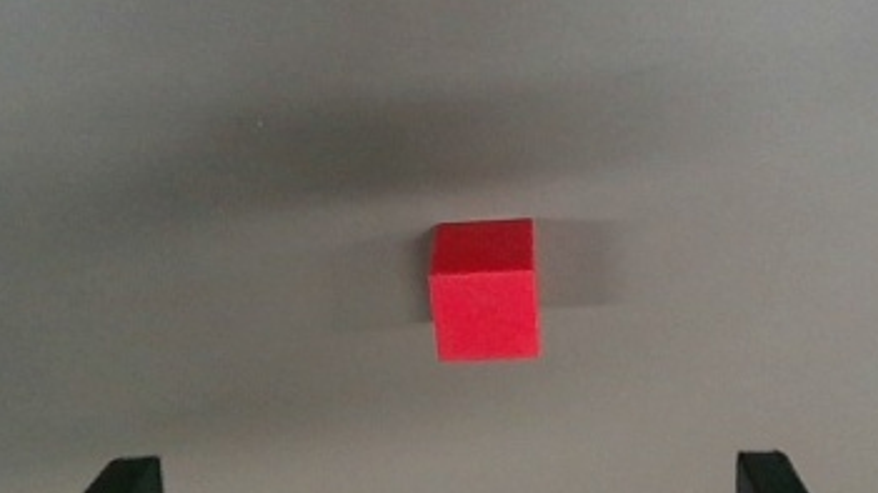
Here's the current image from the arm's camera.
> what's the forward distance to the red cube from the fingertips along the gripper's pointing direction
(in inches) Tell me briefly.
About 6.3 in, forward only.
> Give the lateral move that would center the gripper on the red cube. (in inches) Tell me briefly.
Just about 0.1 in to the right.
